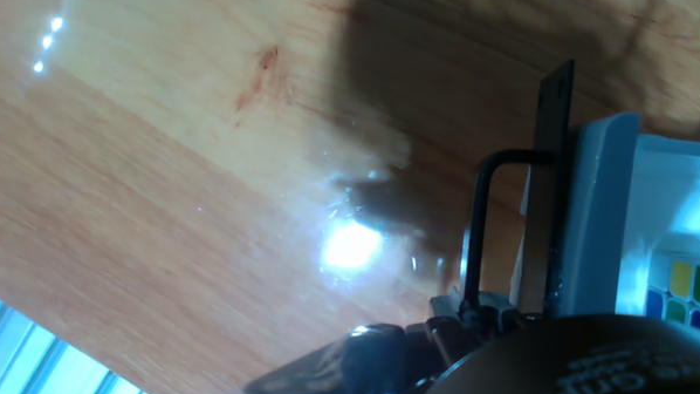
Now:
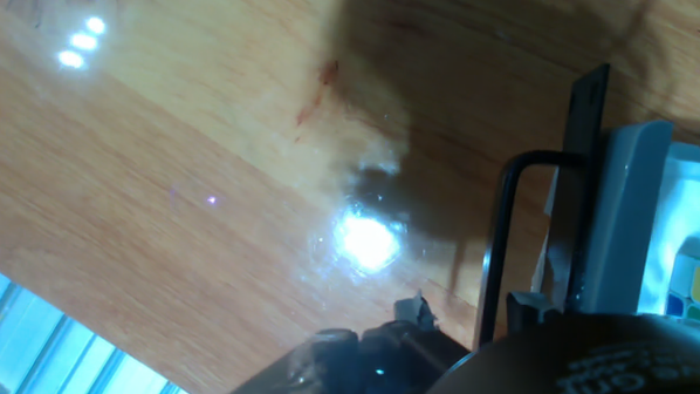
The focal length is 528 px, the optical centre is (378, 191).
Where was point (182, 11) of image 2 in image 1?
out of view
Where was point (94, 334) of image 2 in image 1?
[33, 324]
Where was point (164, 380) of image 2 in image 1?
[105, 369]
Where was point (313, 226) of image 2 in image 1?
[254, 212]
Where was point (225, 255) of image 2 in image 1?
[165, 241]
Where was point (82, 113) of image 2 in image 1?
[22, 99]
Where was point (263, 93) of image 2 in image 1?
[203, 77]
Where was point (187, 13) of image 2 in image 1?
out of view
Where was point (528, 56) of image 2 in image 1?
[466, 40]
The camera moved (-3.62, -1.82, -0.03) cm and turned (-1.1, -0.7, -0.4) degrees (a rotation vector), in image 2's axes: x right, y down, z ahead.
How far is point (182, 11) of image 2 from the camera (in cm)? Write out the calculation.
In image 1: out of view, so can't triangulate
Depth ≈ 36.6 cm
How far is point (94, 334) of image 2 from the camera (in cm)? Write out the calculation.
In image 1: (33, 324)
Lens distortion: small
With the camera's turn undone = (33, 324) rotated by (1.1, 0.7, 0.4) degrees = (43, 310)
Shift in x = 43 − 94 = -51 px
Pixels from centre = 43 − 378 = -335 px
Depth = (focal length × move right − pixels from centre × move ahead) ÷ shift = (528 × (-3.62) − (-335) × (-0.03)) ÷ (-51) = (-1911.36 − 10.05) ÷ (-51) = -1921.41 ÷ (-51) = 37.7 cm
